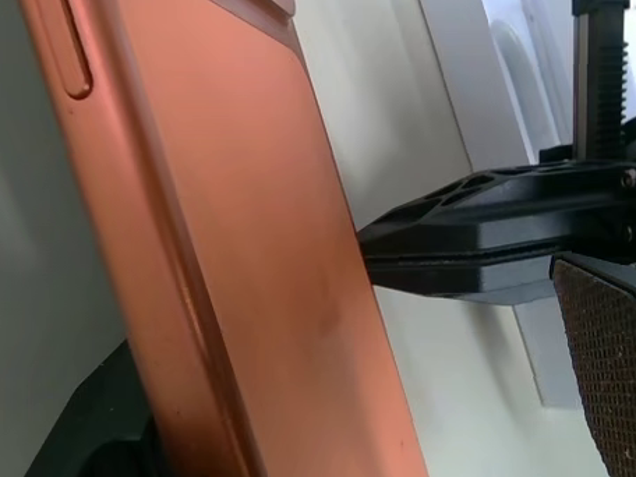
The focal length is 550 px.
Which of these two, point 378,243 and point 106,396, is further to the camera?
point 378,243

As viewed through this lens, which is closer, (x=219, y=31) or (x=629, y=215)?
(x=219, y=31)

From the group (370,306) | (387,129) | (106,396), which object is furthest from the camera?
(387,129)

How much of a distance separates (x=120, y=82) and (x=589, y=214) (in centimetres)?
11.2

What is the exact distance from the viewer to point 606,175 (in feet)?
0.424

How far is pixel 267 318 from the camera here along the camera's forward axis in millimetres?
72

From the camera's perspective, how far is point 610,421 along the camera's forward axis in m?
0.077

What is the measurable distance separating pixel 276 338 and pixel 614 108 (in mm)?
125

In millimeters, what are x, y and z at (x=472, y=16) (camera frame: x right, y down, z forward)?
(56, -80, 193)

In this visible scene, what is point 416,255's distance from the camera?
0.124 meters

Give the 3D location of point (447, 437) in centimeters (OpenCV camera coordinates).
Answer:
(3.7, 5.7, 15.7)

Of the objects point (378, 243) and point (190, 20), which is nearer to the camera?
point (190, 20)

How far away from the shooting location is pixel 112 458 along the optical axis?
0.063 m

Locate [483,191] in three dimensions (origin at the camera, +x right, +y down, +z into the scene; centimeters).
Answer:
(3.8, -1.1, 12.5)

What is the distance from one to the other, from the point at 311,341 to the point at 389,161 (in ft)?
0.295

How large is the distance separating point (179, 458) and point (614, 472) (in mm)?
60

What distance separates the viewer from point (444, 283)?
124 mm

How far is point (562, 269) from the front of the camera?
0.331ft

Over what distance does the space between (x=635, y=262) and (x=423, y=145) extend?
2.99 inches

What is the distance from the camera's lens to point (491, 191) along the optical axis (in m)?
0.125

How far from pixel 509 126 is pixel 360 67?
0.066 meters

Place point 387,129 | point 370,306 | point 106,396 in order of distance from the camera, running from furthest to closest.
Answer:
point 387,129, point 370,306, point 106,396

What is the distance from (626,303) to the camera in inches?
2.85
